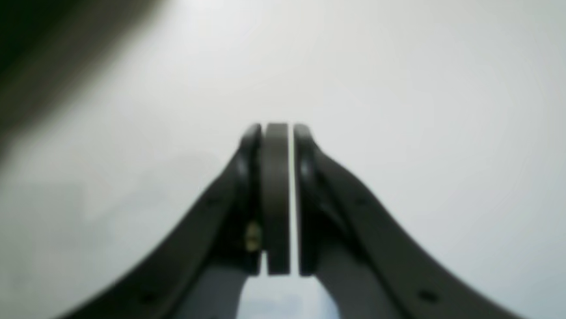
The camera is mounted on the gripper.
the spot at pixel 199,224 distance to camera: 7.6 centimeters.
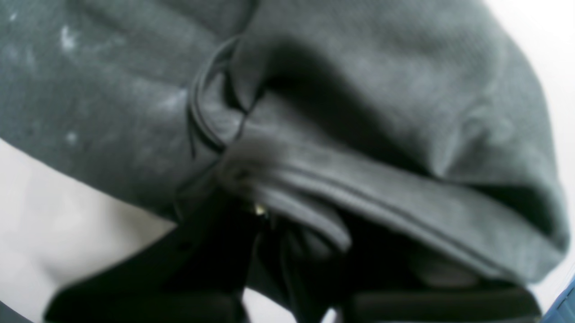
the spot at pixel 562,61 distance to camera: 14.2 centimeters.
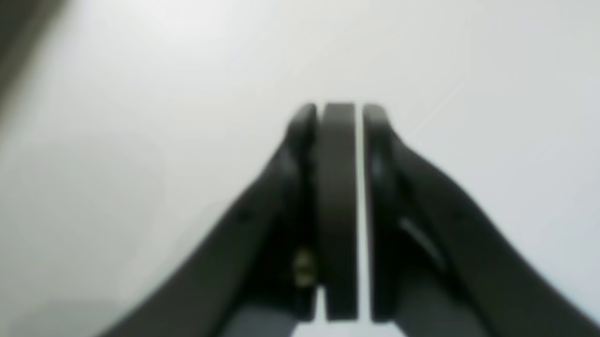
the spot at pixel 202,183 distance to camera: 20.6 centimeters.
